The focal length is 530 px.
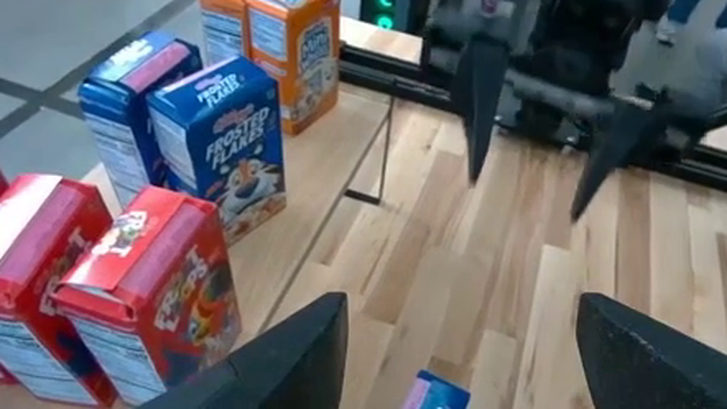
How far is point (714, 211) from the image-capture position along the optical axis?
0.688 metres

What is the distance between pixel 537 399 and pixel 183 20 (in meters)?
2.562

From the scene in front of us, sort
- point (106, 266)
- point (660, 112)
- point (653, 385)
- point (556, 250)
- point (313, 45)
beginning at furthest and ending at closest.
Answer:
point (556, 250) → point (313, 45) → point (660, 112) → point (106, 266) → point (653, 385)

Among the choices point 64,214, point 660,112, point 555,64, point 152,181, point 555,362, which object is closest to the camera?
point 64,214

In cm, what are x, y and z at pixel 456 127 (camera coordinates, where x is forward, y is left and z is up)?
(78.0, -13.8, 11.3)

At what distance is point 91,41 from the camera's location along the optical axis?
243.8 centimetres

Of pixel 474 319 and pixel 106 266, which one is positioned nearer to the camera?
pixel 106 266

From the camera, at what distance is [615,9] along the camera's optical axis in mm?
285

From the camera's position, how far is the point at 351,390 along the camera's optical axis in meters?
0.495

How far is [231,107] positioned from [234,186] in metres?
0.062

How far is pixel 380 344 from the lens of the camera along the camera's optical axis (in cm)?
52.9

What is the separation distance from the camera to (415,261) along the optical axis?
603 mm

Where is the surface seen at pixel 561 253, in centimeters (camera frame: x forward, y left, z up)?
(62.2, -24.0, -6.0)

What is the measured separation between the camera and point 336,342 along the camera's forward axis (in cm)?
9.3

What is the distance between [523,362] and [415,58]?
21.49 inches

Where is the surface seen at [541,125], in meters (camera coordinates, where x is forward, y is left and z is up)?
(0.760, -0.261, 0.115)

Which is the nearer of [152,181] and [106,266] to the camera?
[106,266]

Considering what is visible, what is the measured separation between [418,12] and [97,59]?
1.338 metres

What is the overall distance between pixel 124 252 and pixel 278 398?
210 mm

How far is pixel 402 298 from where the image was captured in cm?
56.9

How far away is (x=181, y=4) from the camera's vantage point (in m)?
2.718

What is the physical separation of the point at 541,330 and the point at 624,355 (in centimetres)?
50.1
